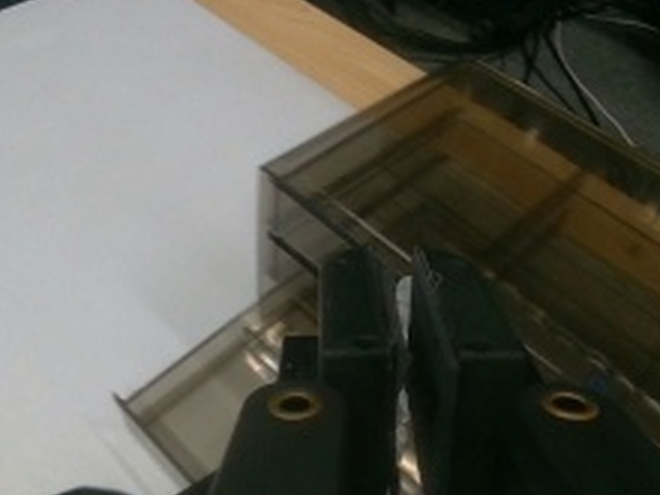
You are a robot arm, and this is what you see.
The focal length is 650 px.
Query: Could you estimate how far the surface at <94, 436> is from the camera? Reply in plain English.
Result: The camera sees the surface at <94, 436> at a depth of 11.2in.
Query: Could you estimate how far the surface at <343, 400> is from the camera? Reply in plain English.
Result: The camera sees the surface at <343, 400> at a depth of 2.8in.
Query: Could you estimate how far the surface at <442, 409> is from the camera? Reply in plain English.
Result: The camera sees the surface at <442, 409> at a depth of 3.1in.
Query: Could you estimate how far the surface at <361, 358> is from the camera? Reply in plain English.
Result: The camera sees the surface at <361, 358> at a depth of 3.0in.
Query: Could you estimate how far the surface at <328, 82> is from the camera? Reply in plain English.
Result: The camera sees the surface at <328, 82> at a depth of 19.5in.
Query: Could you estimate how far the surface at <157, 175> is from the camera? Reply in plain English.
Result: The camera sees the surface at <157, 175> at a depth of 15.5in.
